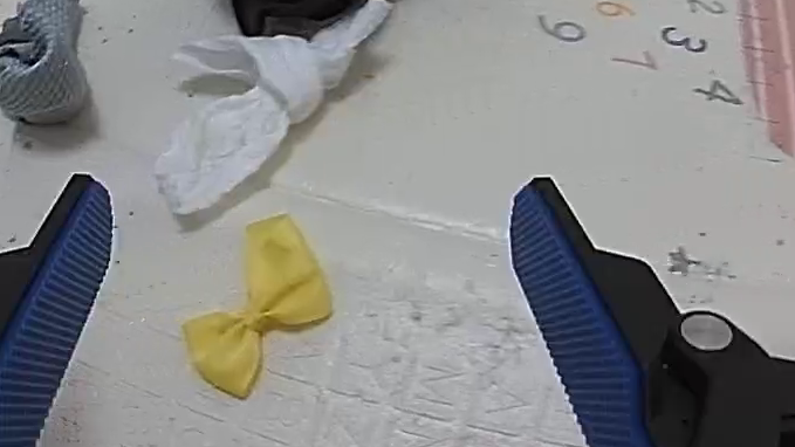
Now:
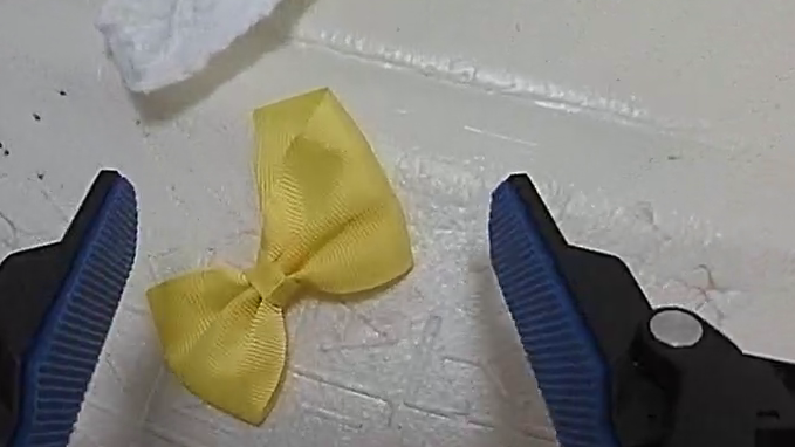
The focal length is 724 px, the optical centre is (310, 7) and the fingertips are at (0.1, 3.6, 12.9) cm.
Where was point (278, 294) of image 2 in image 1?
[255, 324]
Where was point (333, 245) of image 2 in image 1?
[286, 299]
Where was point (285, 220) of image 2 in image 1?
[259, 284]
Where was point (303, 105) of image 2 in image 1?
[272, 222]
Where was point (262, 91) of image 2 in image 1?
[251, 215]
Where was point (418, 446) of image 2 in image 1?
[334, 414]
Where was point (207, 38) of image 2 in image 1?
[220, 183]
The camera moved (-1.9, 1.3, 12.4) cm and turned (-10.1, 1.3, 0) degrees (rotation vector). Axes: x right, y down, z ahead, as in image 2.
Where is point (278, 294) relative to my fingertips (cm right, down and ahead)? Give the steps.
Match in image 1: (255, 324)
Lens distortion: too large to triangulate
Depth by eye: about 14.2 cm
Right of the camera: about -0.7 cm
Down from the camera: about 6.0 cm
Offset = (right, down, depth) - fingertips = (-0.7, 6.0, 14.2) - (0.1, 3.6, 12.9) = (-0.8, 2.4, 1.3) cm
Is that point where the fingertips would close? no
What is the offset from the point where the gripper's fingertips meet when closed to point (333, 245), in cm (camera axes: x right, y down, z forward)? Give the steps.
Match in image 1: (286, 299)
Lens distortion: too large to triangulate
Depth by eye: about 14.4 cm
Right of the camera: about 0.5 cm
Down from the camera: about 4.9 cm
Offset = (right, down, depth) - fingertips = (0.5, 4.9, 14.4) - (0.1, 3.6, 12.9) = (0.4, 1.3, 1.5) cm
Is that point where the fingertips would close? maybe
